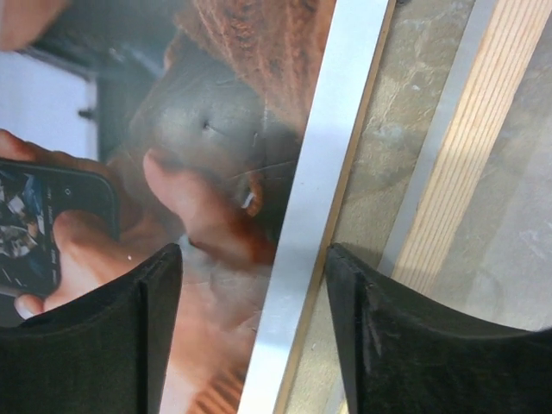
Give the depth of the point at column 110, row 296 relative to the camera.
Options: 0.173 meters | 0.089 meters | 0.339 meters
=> 0.089 meters
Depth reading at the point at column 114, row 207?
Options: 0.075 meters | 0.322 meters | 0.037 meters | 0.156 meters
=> 0.156 meters
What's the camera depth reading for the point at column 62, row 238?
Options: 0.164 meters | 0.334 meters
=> 0.164 meters
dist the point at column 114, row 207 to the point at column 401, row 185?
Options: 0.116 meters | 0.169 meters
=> 0.116 meters
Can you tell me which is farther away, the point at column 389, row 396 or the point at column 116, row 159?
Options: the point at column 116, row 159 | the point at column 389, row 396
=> the point at column 116, row 159
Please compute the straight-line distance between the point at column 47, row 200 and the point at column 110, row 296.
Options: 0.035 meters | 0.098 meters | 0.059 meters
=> 0.098 meters
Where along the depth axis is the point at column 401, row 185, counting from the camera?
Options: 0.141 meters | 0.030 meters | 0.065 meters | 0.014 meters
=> 0.141 meters
